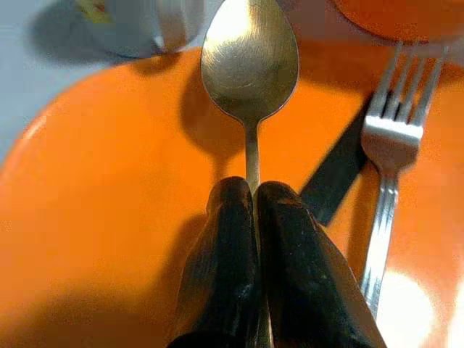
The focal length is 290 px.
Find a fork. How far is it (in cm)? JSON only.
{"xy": [392, 133], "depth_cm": 12.4}
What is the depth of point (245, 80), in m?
0.122
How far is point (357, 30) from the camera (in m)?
0.167
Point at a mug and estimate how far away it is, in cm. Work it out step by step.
Location: (131, 28)
Endpoints: (88, 28), (200, 28)
Size in the image = 200 - 88 = 112 px
Actual size ≈ 6.2 cm
Depth = focal length · actual size / size in the image = 290 · 6.2 / 112 = 16.1 cm
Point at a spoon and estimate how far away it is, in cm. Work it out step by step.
Location: (250, 67)
Endpoints: (211, 97), (288, 97)
Size in the image = 288 - 211 = 77 px
Actual size ≈ 3.3 cm
Depth = focal length · actual size / size in the image = 290 · 3.3 / 77 = 12.4 cm
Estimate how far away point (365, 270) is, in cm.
10.5
